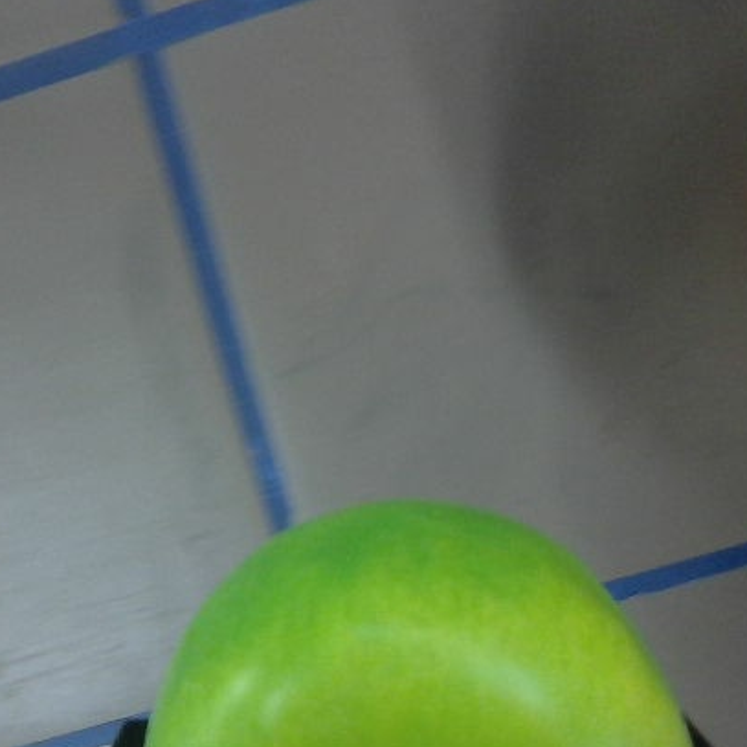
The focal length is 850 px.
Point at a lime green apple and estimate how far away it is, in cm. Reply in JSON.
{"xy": [412, 691], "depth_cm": 10.9}
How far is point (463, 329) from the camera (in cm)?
30.1
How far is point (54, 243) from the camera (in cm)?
28.9
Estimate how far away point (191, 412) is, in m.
0.31
